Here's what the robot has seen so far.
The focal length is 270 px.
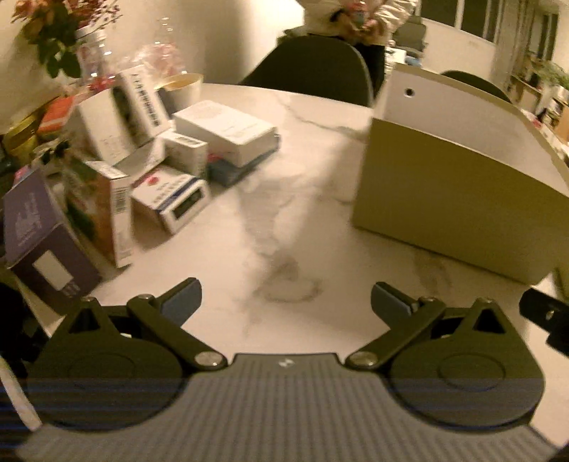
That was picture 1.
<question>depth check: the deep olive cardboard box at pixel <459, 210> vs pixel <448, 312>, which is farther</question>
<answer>The deep olive cardboard box at pixel <459, 210> is further away.</answer>
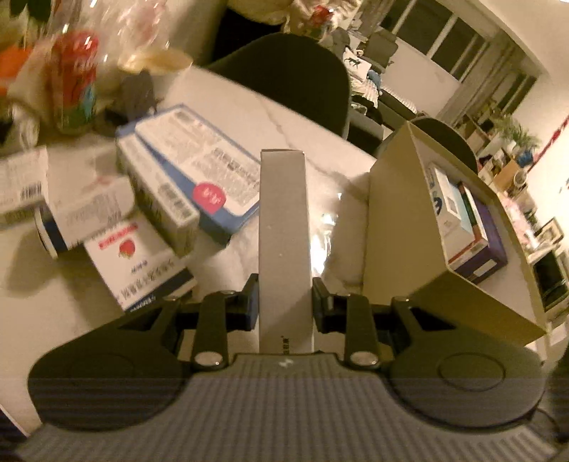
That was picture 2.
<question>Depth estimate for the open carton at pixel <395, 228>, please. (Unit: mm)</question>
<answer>263 millimetres.</answer>
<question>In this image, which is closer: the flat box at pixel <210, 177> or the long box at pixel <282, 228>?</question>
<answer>Looks like the long box.</answer>
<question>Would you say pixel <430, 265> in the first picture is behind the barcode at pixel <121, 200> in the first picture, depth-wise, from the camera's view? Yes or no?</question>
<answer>Yes.</answer>
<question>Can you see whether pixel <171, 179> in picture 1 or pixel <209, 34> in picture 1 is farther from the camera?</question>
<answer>Pixel <209, 34> in picture 1 is farther.</answer>
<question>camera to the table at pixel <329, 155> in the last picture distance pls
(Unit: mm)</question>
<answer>The camera is 422 millimetres from the table at pixel <329, 155> in the last picture.</answer>
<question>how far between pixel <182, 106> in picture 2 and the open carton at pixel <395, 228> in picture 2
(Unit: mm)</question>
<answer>Somewhere around 293 millimetres.</answer>
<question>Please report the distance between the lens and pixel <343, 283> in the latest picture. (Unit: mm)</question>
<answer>Estimated at 271 millimetres.</answer>
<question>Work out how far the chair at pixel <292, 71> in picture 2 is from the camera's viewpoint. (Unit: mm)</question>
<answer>Around 701 millimetres.</answer>
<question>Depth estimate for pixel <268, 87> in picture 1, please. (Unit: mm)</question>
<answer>It's roughly 816 millimetres from the lens.</answer>
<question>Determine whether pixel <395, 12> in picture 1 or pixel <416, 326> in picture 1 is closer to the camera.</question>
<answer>Pixel <416, 326> in picture 1, I think.</answer>
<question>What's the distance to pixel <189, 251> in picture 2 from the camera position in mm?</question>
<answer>Approximately 217 millimetres.</answer>
